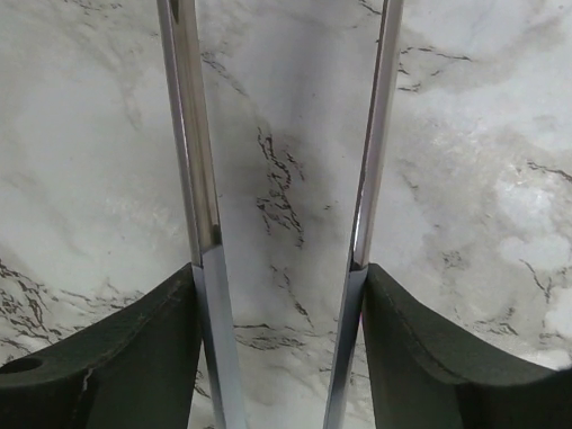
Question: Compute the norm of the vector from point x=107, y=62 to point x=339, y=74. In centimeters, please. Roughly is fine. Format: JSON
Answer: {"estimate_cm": 7}

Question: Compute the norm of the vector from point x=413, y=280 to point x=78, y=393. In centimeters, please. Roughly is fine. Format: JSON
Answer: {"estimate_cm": 13}

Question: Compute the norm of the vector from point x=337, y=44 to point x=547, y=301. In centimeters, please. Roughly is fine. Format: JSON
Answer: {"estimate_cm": 12}

